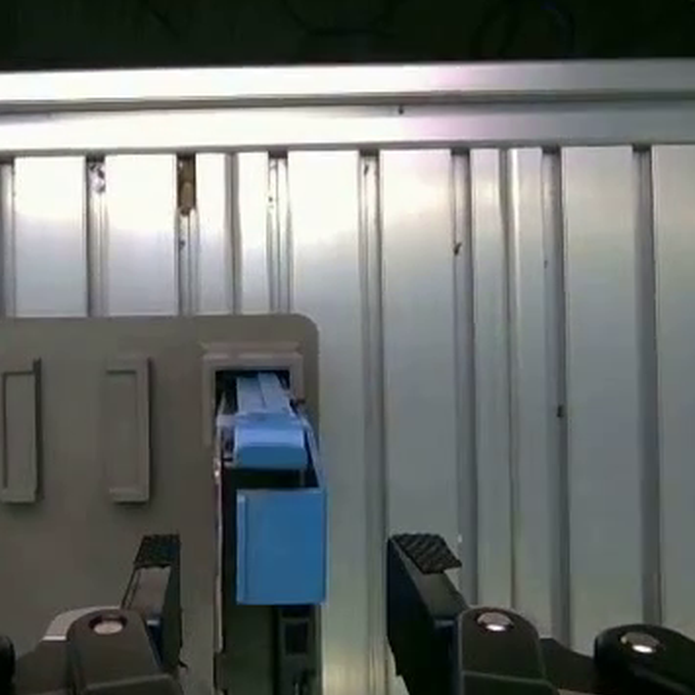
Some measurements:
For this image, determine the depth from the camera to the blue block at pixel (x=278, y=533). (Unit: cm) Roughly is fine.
18 cm

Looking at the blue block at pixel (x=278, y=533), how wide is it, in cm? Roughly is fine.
2 cm

